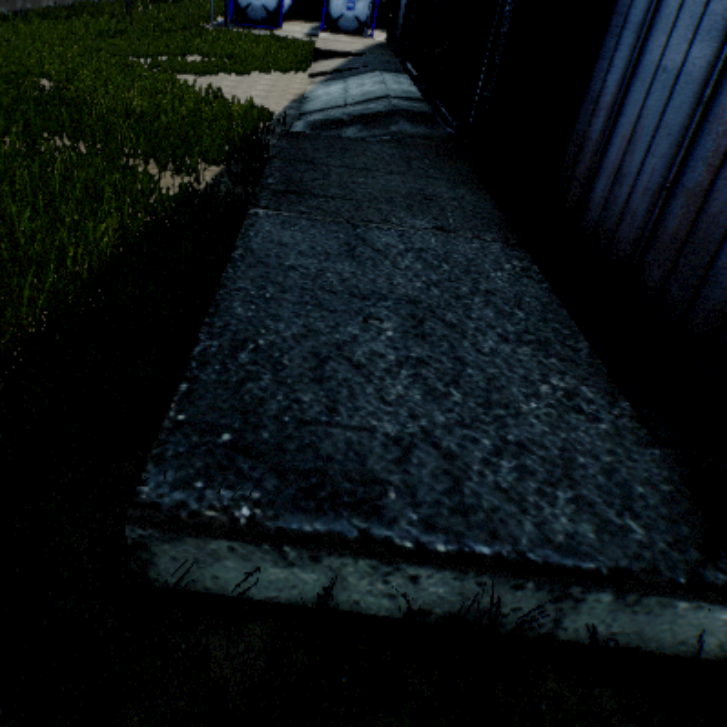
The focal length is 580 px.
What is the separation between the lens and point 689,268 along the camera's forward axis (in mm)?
4436

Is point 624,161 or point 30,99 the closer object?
point 624,161

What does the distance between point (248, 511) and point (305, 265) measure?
9.53 ft

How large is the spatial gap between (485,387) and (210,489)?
6.81 ft

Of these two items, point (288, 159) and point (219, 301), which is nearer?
point (219, 301)

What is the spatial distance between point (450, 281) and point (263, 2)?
103 feet

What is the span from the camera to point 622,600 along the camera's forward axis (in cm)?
317

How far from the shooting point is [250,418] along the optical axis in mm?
3519

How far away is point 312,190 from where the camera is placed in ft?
23.4

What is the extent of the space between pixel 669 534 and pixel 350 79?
16613 mm

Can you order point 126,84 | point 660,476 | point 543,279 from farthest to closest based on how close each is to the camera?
1. point 126,84
2. point 543,279
3. point 660,476

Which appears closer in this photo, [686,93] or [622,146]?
[686,93]

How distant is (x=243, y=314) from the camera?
176 inches

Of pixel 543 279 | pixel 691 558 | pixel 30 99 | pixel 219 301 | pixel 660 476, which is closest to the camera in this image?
pixel 691 558

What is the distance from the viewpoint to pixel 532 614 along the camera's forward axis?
323 centimetres

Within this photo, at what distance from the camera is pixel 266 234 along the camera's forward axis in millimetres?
5801

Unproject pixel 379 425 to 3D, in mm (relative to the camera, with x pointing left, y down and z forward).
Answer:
(-79, 365, 3685)

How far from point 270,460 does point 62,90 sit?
479 inches

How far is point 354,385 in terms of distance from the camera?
3.97 meters

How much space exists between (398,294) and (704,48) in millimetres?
2902

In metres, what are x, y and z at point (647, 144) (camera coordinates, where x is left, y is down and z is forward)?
(-2.36, -1.86, 5.06)

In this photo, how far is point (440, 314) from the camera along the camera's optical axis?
498cm

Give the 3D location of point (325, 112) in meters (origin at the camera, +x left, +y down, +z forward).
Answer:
(0.94, -6.06, 13.43)
